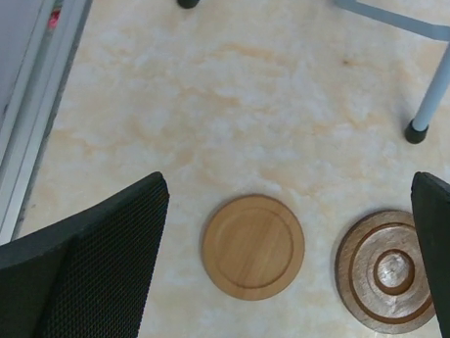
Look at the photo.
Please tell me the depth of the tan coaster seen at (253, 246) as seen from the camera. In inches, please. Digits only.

14.6

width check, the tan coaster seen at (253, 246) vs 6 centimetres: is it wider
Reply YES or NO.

YES.

